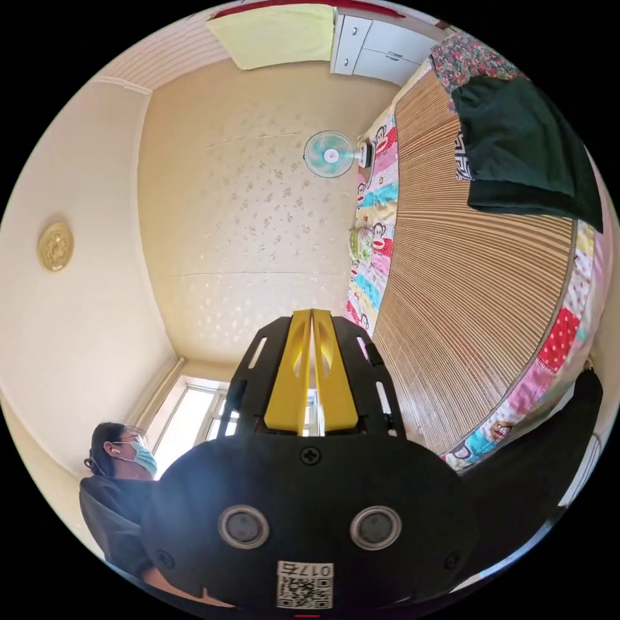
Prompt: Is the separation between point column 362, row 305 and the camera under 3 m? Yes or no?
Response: yes

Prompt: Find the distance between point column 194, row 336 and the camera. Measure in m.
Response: 1.93 m

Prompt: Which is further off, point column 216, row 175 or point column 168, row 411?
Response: point column 168, row 411

